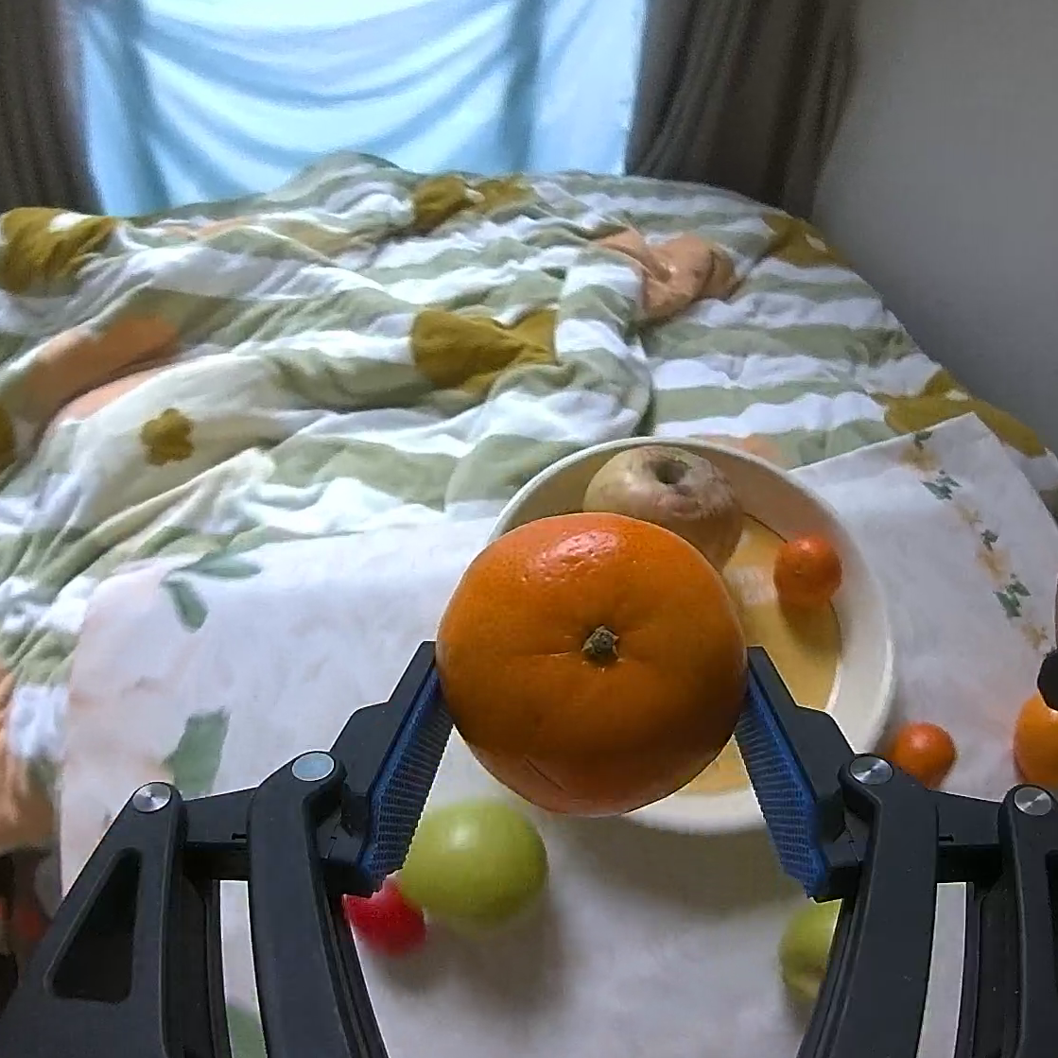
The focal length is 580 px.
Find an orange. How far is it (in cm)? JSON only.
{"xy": [590, 647], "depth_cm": 8.7}
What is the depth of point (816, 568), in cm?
26.8
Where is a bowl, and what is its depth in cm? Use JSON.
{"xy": [774, 497], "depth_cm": 31.0}
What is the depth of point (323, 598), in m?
0.265
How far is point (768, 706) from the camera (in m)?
0.095
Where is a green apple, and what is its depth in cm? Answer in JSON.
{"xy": [475, 869], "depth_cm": 16.0}
